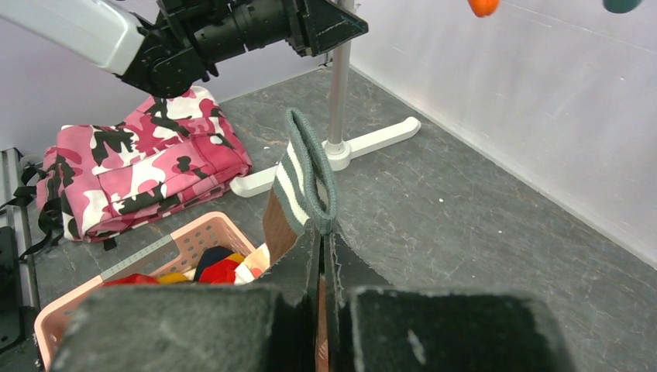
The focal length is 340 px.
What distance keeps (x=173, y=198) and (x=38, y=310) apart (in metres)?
0.211

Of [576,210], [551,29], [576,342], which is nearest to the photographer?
[576,342]

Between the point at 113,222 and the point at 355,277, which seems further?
the point at 113,222

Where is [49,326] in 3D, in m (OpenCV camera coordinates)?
(-0.275, 0.138, 0.329)

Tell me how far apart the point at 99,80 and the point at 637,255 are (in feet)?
3.108

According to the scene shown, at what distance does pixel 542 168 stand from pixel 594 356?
0.975ft

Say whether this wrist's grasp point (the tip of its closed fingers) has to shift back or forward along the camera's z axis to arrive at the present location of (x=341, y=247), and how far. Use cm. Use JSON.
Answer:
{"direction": "back", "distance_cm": 4.4}

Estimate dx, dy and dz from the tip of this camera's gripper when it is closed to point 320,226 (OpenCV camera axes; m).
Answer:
(-0.001, -0.002, -0.025)

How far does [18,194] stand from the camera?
0.521 m

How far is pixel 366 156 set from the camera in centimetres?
62.0

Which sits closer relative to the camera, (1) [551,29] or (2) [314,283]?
(2) [314,283]

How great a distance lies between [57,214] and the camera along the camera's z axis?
495 millimetres

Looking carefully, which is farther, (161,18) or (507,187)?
(507,187)

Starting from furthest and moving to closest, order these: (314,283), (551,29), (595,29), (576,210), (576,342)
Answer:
1. (576,210)
2. (551,29)
3. (595,29)
4. (576,342)
5. (314,283)

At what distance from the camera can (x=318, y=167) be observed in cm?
14.3

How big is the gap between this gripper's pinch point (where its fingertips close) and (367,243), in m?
0.352

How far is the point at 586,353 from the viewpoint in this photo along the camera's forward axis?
39.0 centimetres

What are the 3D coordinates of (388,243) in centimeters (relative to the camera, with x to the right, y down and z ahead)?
(9.0, 8.3, 49.0)

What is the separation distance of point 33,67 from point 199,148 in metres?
0.312

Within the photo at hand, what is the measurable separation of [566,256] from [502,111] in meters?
0.262

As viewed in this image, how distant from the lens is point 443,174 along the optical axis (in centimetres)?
58.8

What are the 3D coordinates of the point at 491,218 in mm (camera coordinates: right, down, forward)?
(258, 50, 523)

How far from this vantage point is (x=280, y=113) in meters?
0.707

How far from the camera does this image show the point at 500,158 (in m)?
0.616

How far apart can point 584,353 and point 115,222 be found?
0.624m

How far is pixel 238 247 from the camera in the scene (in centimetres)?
42.5

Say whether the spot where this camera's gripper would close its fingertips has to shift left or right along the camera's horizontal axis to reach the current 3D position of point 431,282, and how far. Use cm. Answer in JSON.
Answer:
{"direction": "right", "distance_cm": 14.3}
